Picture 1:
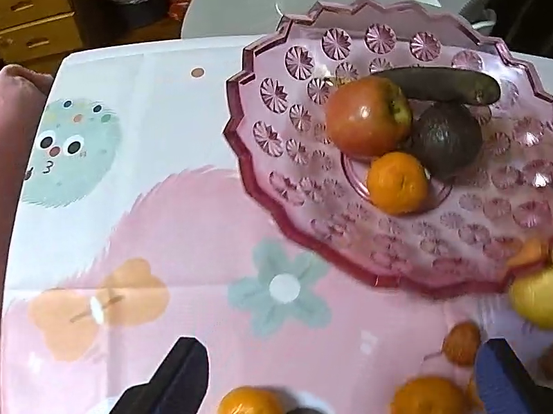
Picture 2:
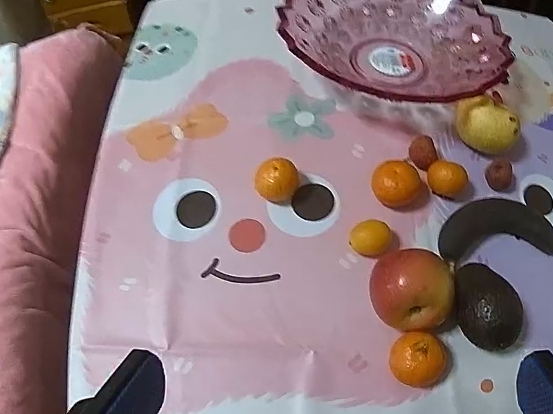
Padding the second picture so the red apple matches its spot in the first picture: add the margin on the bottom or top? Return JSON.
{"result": "bottom"}
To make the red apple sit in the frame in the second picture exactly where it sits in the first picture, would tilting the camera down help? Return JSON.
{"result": "yes"}
